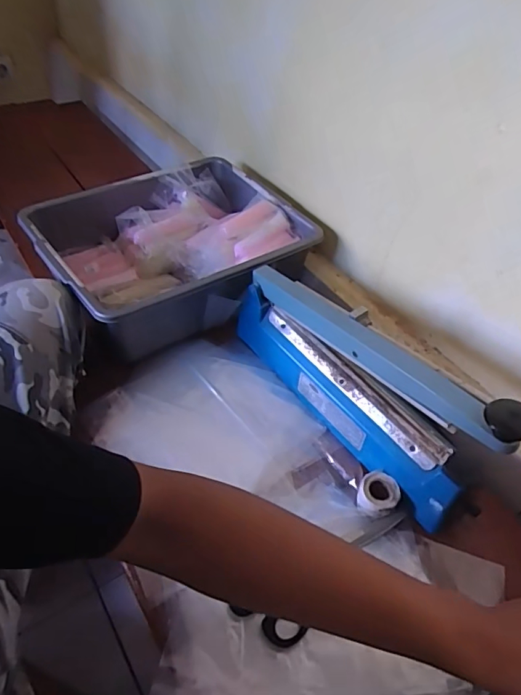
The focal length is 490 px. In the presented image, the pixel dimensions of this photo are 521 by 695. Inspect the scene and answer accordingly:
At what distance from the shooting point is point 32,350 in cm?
58.5

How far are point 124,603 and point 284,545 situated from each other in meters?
0.54

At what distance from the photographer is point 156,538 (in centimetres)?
35.2

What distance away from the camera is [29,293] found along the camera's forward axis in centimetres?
61.3

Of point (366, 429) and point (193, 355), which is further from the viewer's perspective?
point (193, 355)

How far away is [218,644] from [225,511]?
20.4 centimetres

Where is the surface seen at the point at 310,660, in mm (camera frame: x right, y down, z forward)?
(49, 308, 478)

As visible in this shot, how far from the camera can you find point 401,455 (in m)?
0.57

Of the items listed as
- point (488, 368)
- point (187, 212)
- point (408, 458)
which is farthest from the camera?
point (187, 212)

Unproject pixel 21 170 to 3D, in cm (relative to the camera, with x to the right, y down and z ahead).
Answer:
(-59.8, -44.4, 121.8)

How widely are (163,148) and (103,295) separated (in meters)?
0.58

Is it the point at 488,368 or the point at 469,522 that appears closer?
the point at 469,522

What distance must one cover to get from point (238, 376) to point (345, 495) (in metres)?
0.22

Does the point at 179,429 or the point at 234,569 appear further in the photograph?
the point at 179,429

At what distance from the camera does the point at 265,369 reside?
2.351 ft

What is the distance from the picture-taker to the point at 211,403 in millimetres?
669

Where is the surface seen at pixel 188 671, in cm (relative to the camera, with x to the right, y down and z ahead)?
(-6.9, 31.3, 46.9)

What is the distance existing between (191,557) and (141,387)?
0.35 m

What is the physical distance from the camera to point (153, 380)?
2.230ft

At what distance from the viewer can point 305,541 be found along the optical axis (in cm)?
36.2

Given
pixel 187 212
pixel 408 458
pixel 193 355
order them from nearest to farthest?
1. pixel 408 458
2. pixel 193 355
3. pixel 187 212

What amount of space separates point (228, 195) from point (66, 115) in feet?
2.26

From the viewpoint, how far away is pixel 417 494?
56.5cm
